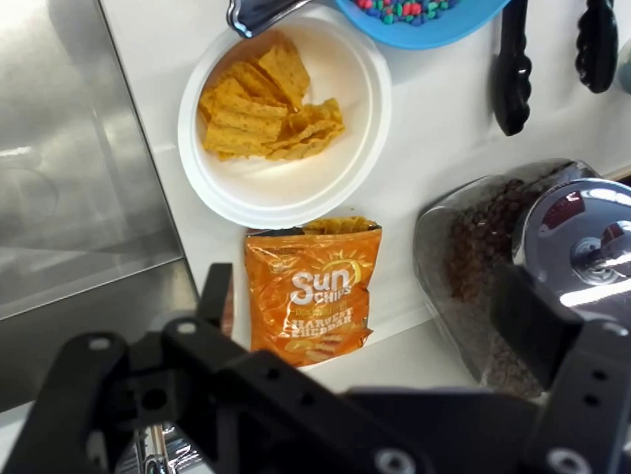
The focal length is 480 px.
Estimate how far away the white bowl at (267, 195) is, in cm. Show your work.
Real size ≈ 15.2 cm
Edges: (180, 152), (390, 89)
Size in the image = √((390 - 180)² + (152 - 89)²) = 219 px
Depth = focal length · real size / size in the image = 480 · 15.2 / 219 = 33.3 cm
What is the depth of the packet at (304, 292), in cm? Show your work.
Real size ≈ 11.0 cm
Edges: (249, 297), (366, 288)
Size in the image = √((366 - 249)² + (297 - 288)²) = 117 px
Depth = focal length · real size / size in the image = 480 · 11.0 / 117 = 45.1 cm
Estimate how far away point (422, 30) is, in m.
0.326
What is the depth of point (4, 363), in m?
0.585
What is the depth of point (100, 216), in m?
0.555
